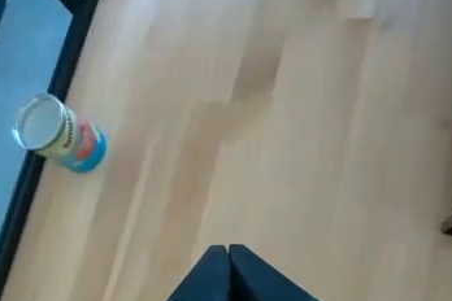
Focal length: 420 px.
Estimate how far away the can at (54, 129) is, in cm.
50.0
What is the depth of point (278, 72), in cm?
50.2
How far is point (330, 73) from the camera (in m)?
0.479
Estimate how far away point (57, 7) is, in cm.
183.5
